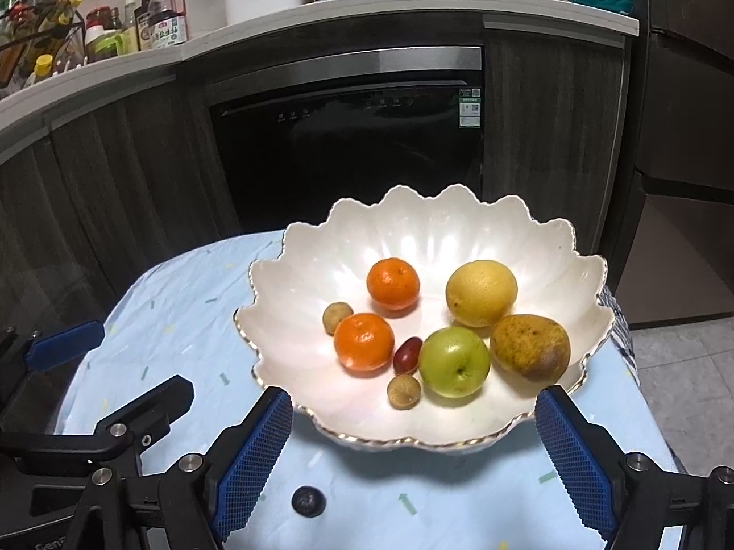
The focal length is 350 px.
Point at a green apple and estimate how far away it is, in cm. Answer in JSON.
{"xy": [454, 361], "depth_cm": 21.7}
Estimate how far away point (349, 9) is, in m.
0.475
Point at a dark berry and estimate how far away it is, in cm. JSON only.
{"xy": [308, 501], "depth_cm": 18.3}
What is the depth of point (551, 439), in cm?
9.6
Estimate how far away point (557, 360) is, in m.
0.202
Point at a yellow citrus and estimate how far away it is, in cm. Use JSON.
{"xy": [480, 292], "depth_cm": 25.9}
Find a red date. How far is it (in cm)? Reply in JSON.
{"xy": [406, 353], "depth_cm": 25.4}
